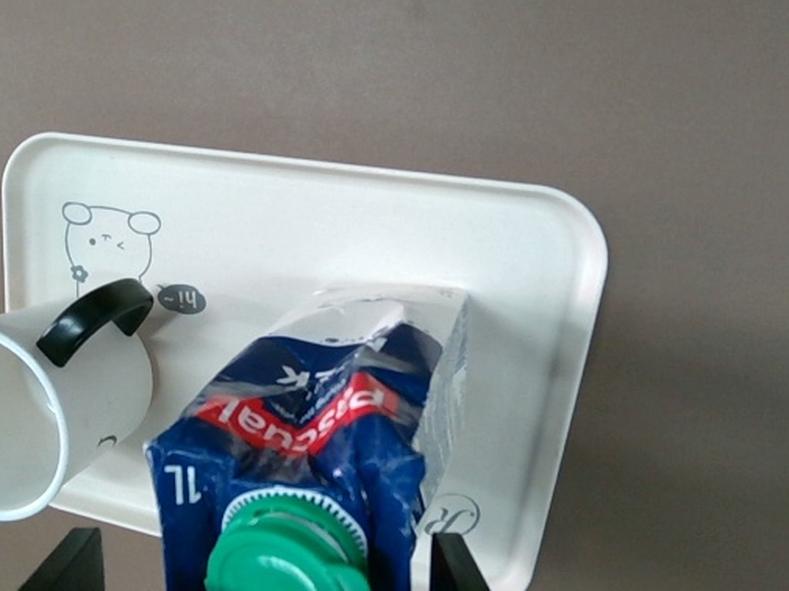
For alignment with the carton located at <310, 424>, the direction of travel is right.
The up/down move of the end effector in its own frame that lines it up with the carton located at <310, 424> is 3.9 centimetres up.
